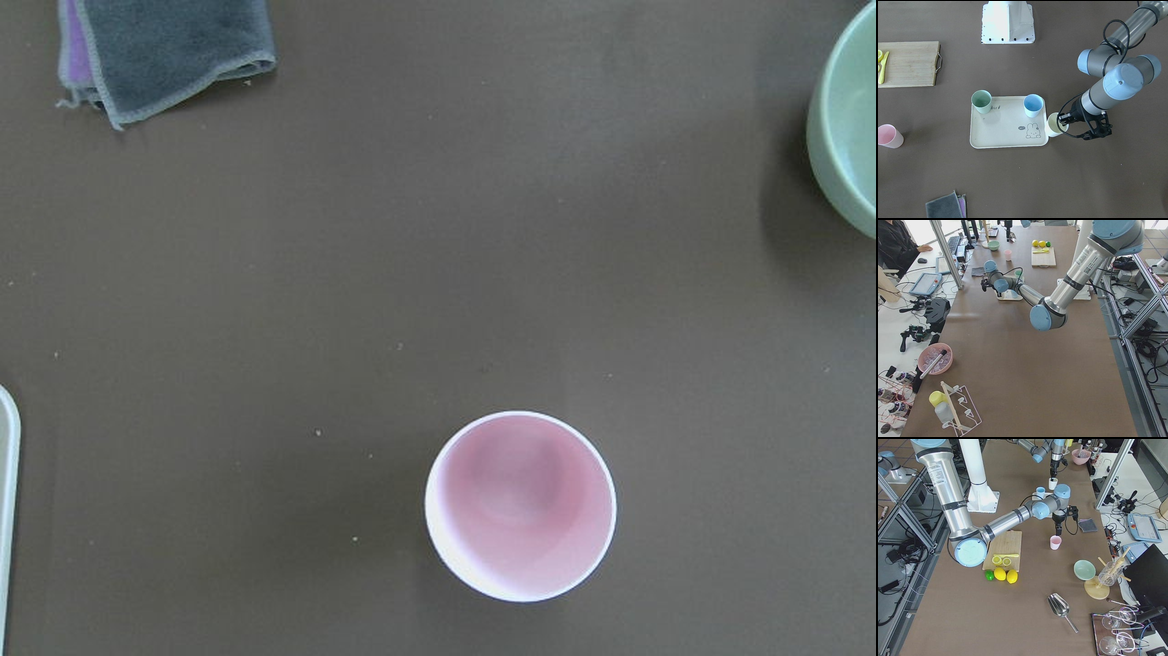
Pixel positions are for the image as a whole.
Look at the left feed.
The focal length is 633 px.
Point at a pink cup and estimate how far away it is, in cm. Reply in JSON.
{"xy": [520, 505], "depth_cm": 33.5}
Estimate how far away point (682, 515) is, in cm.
32.9
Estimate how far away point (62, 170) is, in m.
0.38
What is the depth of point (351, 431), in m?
0.35
